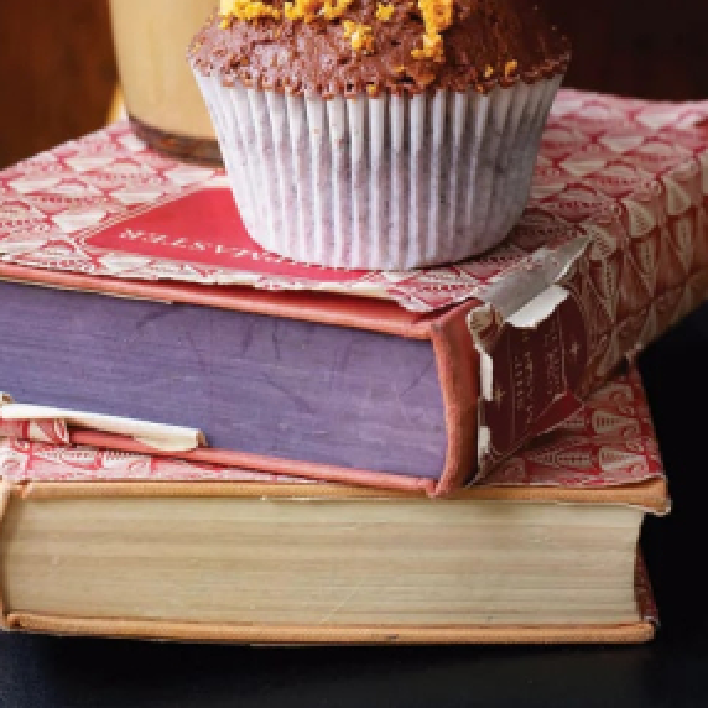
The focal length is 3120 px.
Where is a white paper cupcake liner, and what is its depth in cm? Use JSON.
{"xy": [379, 172], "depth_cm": 58.7}
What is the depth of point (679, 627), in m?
0.586
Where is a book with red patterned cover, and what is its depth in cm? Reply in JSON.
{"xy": [303, 345], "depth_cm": 57.9}
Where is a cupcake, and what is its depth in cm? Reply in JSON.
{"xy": [377, 92], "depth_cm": 58.8}
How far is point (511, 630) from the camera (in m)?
0.580
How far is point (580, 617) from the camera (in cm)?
58.0
